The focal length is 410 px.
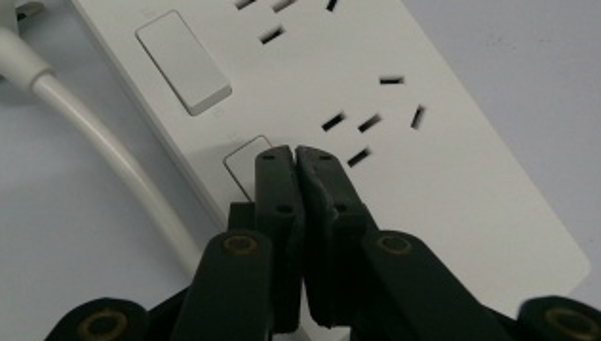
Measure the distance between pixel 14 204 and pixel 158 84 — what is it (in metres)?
0.060

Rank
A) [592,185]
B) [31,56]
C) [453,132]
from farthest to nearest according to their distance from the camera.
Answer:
[592,185], [453,132], [31,56]

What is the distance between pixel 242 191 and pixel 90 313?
0.057 m

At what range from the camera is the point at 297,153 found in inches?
4.28

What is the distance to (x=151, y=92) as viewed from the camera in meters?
0.111

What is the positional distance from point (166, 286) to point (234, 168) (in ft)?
0.150

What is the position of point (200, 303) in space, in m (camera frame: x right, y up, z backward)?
(-0.014, -0.019, -0.057)

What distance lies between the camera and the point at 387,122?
0.409 feet

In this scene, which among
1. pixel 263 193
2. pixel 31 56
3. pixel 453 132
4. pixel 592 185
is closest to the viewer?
pixel 263 193

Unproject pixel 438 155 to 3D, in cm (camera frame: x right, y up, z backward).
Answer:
(4.0, 0.4, -12.6)

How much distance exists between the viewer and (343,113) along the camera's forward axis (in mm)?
123

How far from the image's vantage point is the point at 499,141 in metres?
0.131

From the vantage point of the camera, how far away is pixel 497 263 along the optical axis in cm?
12.2

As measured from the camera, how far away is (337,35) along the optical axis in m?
0.127

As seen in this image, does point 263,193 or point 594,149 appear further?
point 594,149

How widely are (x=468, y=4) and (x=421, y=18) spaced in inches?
0.85

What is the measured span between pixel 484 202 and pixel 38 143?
5.42 inches

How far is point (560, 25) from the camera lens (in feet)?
0.575

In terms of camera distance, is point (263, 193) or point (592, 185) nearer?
point (263, 193)

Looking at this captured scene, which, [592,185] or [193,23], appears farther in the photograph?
[592,185]

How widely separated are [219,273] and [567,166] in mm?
151

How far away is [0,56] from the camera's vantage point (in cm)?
10.6

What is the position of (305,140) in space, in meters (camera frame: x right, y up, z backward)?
(0.001, 0.009, -0.118)
